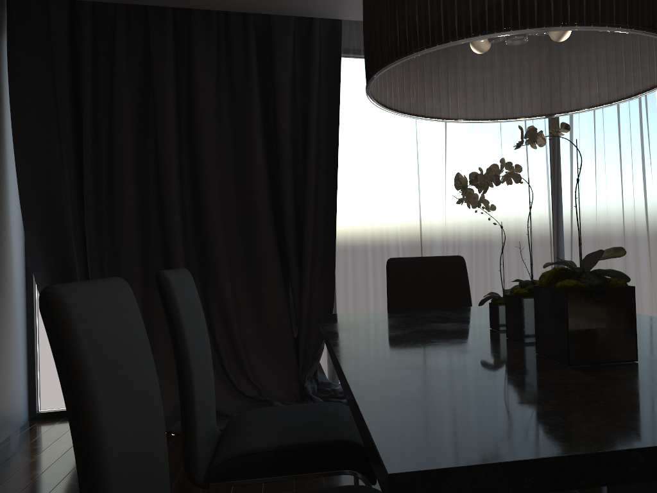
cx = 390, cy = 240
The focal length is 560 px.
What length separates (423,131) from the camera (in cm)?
426

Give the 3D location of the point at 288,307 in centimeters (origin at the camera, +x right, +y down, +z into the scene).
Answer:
(-70, 46, 386)

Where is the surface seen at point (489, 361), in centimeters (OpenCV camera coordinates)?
(21, 25, 118)

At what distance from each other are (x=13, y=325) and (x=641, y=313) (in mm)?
4600

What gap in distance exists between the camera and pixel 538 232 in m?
4.50

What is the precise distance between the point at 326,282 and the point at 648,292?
108 inches

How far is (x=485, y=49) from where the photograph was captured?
1206 mm

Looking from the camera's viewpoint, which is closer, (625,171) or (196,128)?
(196,128)

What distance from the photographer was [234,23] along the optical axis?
3.73m

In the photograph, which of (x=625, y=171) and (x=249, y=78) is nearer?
(x=249, y=78)

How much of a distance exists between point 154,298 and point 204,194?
72cm

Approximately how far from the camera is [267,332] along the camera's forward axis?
3.77 metres

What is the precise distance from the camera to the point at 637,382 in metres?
0.96

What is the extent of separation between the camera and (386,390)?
3.16 ft

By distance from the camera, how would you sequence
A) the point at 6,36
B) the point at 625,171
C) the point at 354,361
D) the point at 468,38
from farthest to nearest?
the point at 625,171, the point at 6,36, the point at 354,361, the point at 468,38

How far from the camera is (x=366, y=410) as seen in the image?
846mm

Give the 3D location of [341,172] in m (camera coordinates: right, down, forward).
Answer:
(-0.35, -0.49, 4.08)

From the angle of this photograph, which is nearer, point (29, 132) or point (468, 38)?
point (468, 38)

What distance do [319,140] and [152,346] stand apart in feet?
5.64

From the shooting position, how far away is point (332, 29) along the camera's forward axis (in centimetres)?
392

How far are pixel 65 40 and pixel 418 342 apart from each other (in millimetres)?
3219

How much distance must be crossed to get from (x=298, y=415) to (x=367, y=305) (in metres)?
2.31

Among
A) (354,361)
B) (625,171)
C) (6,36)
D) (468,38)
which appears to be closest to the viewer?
(468,38)
